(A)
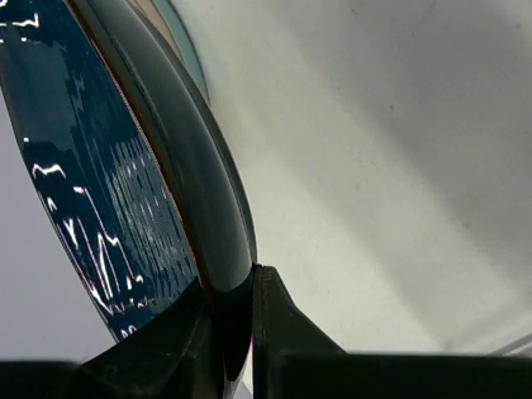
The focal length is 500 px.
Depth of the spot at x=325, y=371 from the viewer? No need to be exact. 3 centimetres
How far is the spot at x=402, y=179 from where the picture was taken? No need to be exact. 28 centimetres
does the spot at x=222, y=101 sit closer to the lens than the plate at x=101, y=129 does no
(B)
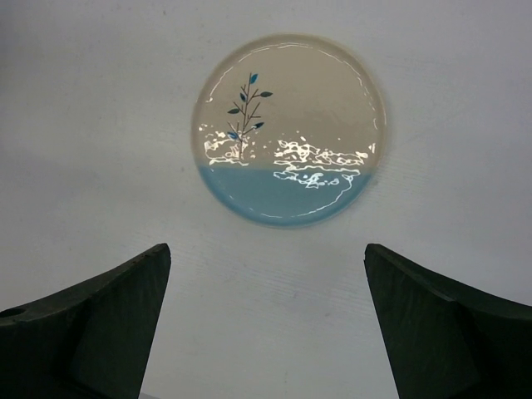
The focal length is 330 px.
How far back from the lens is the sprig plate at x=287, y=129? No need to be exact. 35 centimetres
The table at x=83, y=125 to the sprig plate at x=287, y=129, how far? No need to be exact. 25 centimetres
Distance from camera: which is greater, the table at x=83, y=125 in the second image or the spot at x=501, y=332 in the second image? the table at x=83, y=125 in the second image
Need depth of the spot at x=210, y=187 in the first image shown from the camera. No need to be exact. 11 centimetres
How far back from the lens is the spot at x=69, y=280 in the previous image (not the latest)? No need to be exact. 73 centimetres
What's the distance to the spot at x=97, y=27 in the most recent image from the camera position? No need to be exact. 39 centimetres
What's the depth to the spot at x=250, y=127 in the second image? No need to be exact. 36 centimetres
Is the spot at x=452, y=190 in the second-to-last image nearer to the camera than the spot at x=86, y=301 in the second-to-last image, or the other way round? the spot at x=452, y=190 in the second-to-last image
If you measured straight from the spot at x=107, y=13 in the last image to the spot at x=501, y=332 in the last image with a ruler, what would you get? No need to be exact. 48 centimetres
